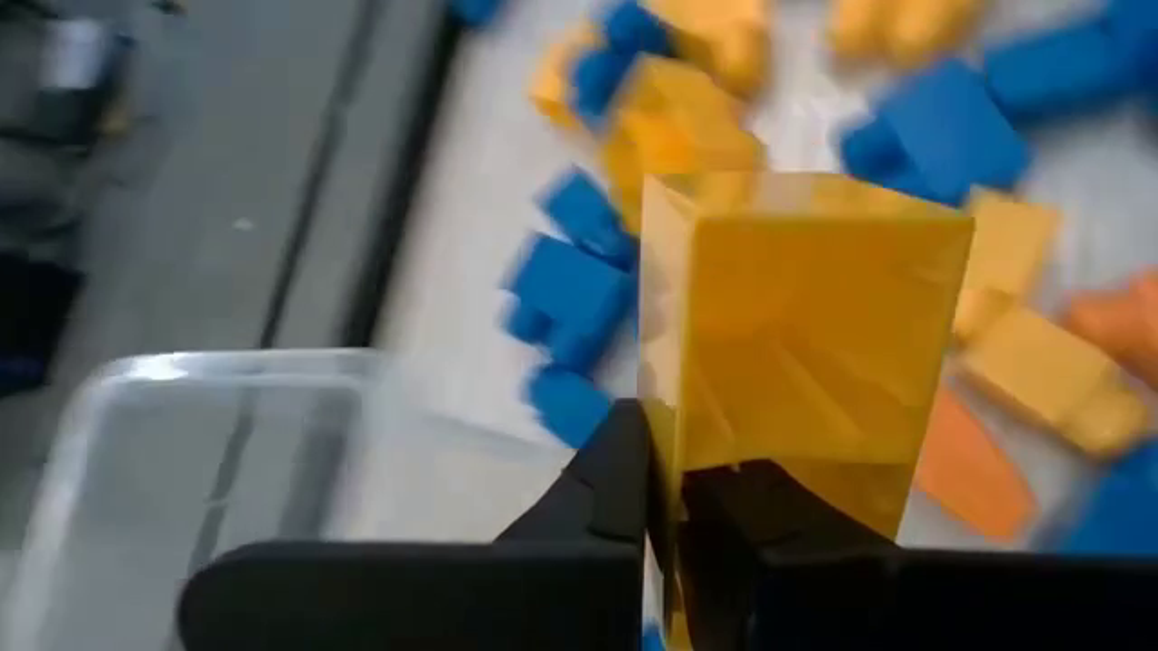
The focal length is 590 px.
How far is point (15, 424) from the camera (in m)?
2.144
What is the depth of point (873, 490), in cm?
8.2
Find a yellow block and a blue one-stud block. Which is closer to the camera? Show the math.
Yellow block: pixel (1032, 364), depth: about 21.6 cm
Blue one-stud block: pixel (569, 400), depth: about 29.0 cm
Comparison: 21.6 < 29.0
Answer: yellow block
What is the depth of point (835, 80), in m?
0.308
